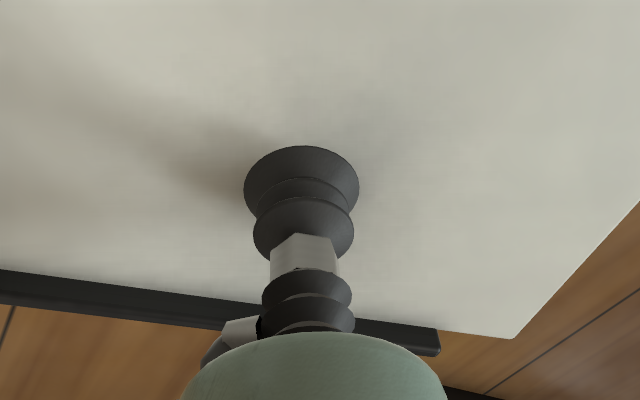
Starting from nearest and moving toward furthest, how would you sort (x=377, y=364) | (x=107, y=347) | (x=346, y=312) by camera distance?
(x=377, y=364) → (x=346, y=312) → (x=107, y=347)

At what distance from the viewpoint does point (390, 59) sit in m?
0.10

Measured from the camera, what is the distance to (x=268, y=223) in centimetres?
10.6

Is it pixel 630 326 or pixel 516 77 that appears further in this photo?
pixel 630 326

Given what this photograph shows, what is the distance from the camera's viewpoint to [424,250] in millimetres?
135

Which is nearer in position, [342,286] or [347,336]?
[347,336]

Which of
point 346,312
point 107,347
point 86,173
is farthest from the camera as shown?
point 107,347

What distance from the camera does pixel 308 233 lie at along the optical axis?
10.5cm

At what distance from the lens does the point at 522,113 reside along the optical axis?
4.32 inches

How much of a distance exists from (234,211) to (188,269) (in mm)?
23

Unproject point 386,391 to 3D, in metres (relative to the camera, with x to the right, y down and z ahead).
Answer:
(0.008, 0.023, 0.067)

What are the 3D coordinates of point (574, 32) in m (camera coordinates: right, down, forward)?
(0.045, -0.030, 0.099)

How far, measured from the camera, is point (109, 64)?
98 mm

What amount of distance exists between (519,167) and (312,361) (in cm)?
7.2

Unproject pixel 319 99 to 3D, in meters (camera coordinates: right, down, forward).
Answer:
(0.000, -0.019, 0.105)

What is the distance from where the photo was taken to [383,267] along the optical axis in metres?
0.14

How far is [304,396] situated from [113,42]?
0.07 metres

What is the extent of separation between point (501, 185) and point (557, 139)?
15 millimetres

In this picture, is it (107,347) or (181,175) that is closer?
(181,175)

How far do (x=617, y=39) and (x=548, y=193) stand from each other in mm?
37

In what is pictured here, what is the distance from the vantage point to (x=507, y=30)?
0.10 metres

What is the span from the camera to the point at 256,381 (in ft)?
0.22
